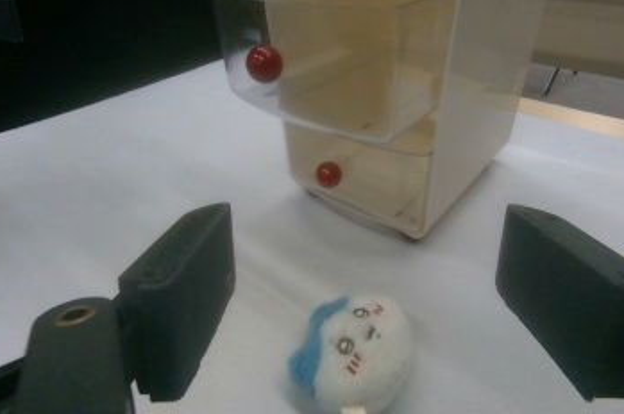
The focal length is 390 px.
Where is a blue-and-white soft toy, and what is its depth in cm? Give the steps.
Pixel: (351, 361)
Edge pixels: (294, 355), (410, 355)
Size in pixels = 410 − 294 = 116 px
Physical size ≈ 5.6 cm
Depth = focal length × physical size ÷ size in pixels = 390 × 5.6 ÷ 116 = 18.8 cm
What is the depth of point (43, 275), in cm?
27.0
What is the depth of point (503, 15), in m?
0.223
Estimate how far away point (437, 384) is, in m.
0.197
